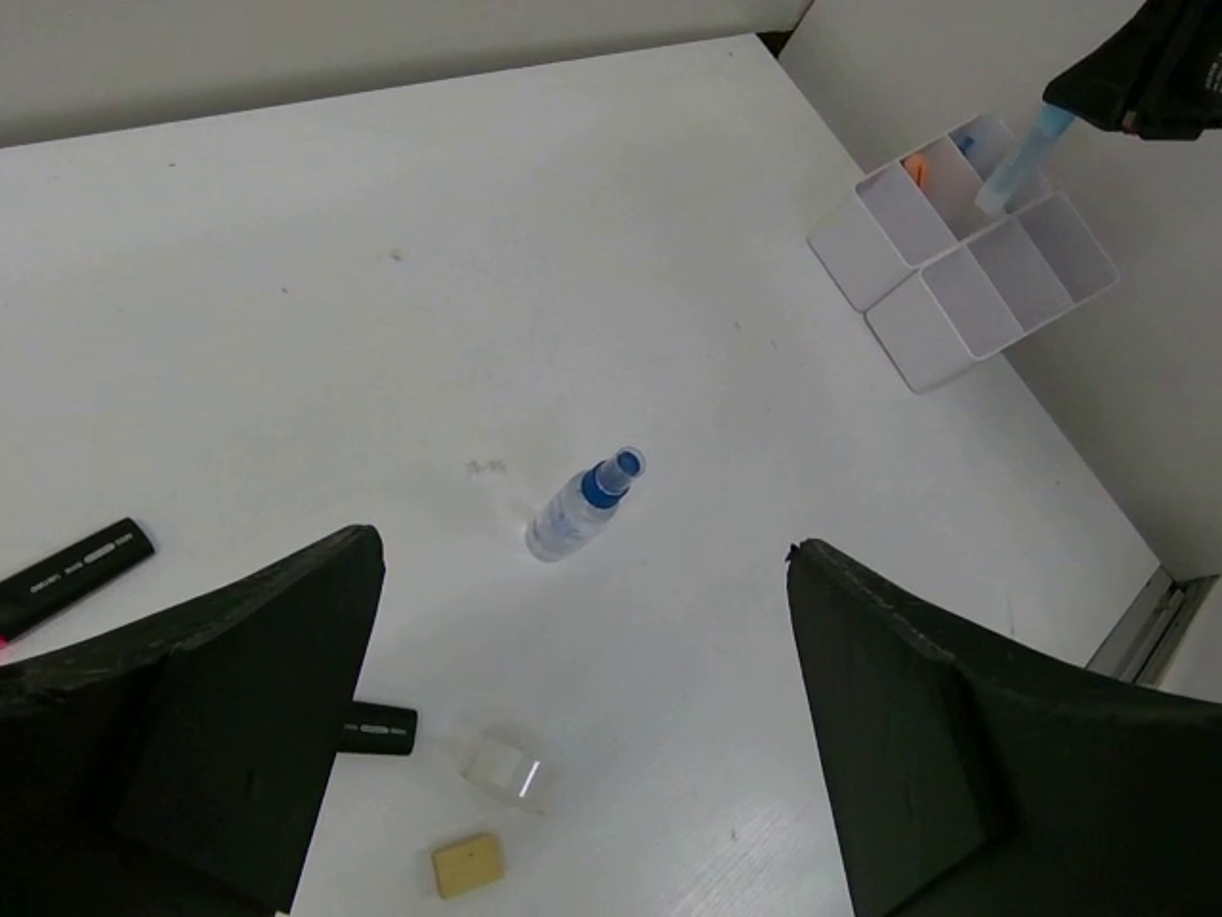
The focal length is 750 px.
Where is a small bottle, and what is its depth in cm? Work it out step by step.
Position in the image: (583, 507)
Opposite edges: (565, 484), (607, 523)
Span in pixels = √((607 - 565)² + (523 - 484)²) = 57 px
Real span ≈ 3.2 cm
Distance = focal length × real span / span in pixels = 750 × 3.2 / 57 = 42.1 cm
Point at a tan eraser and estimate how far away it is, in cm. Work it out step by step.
Position in the image: (468, 864)
Opposite edges: (437, 876), (501, 853)
Span in pixels = √((501 - 437)² + (876 - 853)²) = 68 px
Real span ≈ 3.4 cm
Distance = focal length × real span / span in pixels = 750 × 3.4 / 68 = 37.5 cm
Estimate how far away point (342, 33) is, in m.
0.523
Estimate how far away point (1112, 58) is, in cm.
47.0
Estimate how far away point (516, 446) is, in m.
0.503
